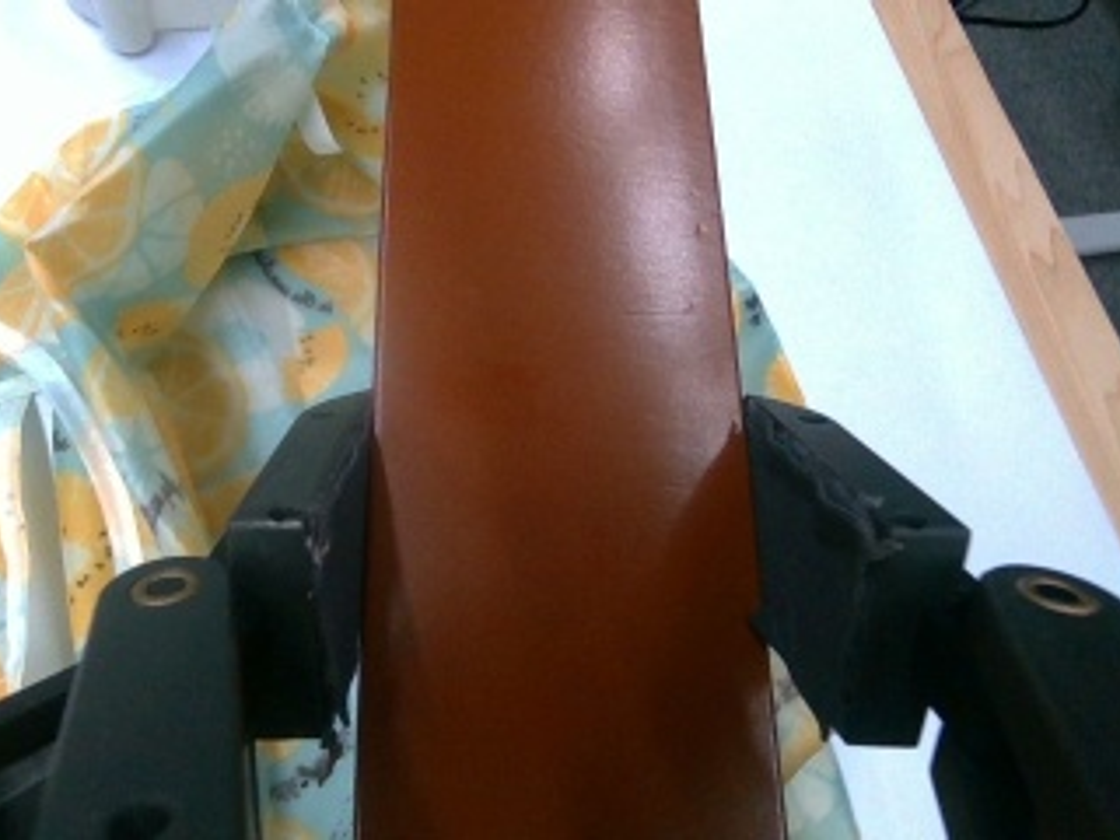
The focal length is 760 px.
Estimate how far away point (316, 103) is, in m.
0.20
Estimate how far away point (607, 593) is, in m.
0.08
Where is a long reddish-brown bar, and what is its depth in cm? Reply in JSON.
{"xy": [568, 701], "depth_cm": 7.7}
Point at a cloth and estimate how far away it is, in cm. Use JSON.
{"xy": [145, 316], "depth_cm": 21.4}
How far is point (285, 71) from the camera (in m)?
0.19
